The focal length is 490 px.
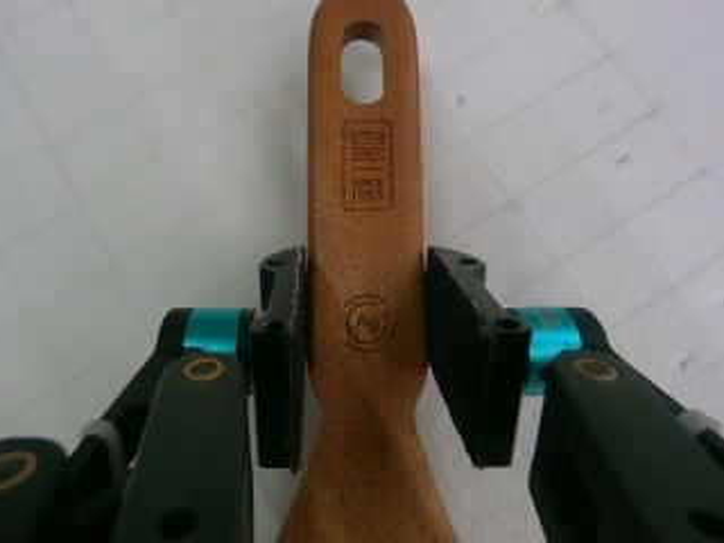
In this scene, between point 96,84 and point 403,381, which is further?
point 96,84

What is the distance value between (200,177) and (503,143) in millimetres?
80

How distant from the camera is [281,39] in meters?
0.134

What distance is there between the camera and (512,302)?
4.86 inches

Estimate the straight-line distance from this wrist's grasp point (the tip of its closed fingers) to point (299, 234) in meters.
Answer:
0.024

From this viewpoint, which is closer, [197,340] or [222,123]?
[197,340]

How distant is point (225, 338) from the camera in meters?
0.077

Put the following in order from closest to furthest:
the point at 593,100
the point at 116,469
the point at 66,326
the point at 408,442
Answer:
the point at 116,469
the point at 408,442
the point at 66,326
the point at 593,100

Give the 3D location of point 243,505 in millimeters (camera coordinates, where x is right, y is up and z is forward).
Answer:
(-11, -22, 46)

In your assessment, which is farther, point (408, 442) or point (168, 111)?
point (168, 111)

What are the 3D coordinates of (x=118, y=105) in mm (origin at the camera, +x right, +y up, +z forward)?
(-66, 45, 127)

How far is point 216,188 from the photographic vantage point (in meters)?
0.124

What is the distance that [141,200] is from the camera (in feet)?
0.402

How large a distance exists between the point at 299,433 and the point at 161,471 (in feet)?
0.101

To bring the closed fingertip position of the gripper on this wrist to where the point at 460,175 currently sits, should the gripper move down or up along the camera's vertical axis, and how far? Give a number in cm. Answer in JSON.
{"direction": "up", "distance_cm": 3.1}

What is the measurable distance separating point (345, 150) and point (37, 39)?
106 millimetres

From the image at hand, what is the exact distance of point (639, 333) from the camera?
124 millimetres

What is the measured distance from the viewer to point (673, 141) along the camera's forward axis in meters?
0.136

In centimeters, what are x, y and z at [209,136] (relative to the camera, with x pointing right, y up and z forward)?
(-4.1, 3.6, 12.7)

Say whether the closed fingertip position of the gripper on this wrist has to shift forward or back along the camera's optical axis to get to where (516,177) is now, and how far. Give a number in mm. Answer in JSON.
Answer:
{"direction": "forward", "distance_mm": 18}

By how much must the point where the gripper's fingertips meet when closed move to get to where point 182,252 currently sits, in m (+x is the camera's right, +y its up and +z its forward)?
(-0.044, 0.011, 0.008)

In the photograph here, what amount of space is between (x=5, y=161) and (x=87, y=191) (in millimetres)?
25

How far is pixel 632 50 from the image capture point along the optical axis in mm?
141

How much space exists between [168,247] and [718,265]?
137 mm

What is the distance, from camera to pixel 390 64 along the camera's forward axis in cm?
9.4

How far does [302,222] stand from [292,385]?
0.061m

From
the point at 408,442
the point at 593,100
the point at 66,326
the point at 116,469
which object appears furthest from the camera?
the point at 593,100
